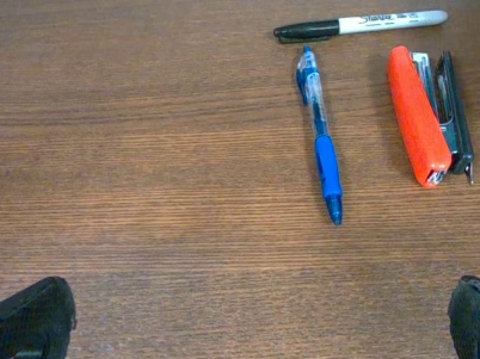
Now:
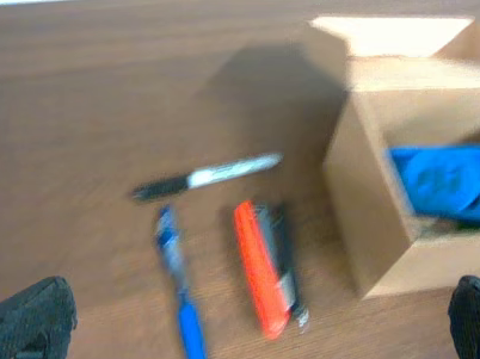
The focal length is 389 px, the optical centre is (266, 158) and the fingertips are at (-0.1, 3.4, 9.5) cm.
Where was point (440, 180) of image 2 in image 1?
out of view
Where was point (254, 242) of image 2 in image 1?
[410, 82]
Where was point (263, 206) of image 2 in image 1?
[423, 53]
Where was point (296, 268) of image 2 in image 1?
[464, 121]
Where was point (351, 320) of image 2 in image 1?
out of view
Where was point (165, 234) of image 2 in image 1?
[305, 70]
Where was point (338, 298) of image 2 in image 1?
out of view
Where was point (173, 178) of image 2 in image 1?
[320, 22]
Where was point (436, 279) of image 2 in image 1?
out of view
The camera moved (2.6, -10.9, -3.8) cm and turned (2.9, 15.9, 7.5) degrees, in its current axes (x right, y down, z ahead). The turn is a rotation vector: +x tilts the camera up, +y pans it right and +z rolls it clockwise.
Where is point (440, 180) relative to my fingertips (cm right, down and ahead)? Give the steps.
In image 1: out of view, so can't triangulate
Depth ≈ 28.6 cm
Right of the camera = (x - centre x) × depth / focal length = (440 - 266) × 28.6 / 389 = 12.8 cm
Down from the camera = (y - centre y) × depth / focal length = (180 - 158) × 28.6 / 389 = 1.6 cm
Offset = (right, down, depth) - fingertips = (12.8, 1.6, 28.6) - (-0.1, 3.4, 9.5) = (12.9, -1.8, 19.1) cm
Between the fingers? no
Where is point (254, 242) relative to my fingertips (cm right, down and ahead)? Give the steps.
In image 1: (410, 82)
Lens distortion: small
Corrected for the turn = (410, 82) rotated by (-2.9, -15.9, -7.5) degrees = (287, 96)
Shift in y = 96 - 242 = -146 px
Pixels from centre = 96 - 158 = -62 px
Depth = (focal length × move down - pixels from centre × move ahead) / shift = (389 × (-10.9) - (-62) × (-3.8)) / (-146) = (-4240.1 - 235.6) / (-146) = -4475.7 / (-146) = 30.7 cm
Right of the camera = (x - centre x) × depth / focal length = (254 - 266) × 30.7 / 389 = -0.9 cm
Down from the camera = (y - centre y) × depth / focal length = (242 - 158) × 30.7 / 389 = 6.6 cm
Offset = (right, down, depth) - fingertips = (-0.9, 6.6, 30.7) - (-0.1, 3.4, 9.5) = (-0.8, 3.2, 21.2) cm
Between the fingers? no
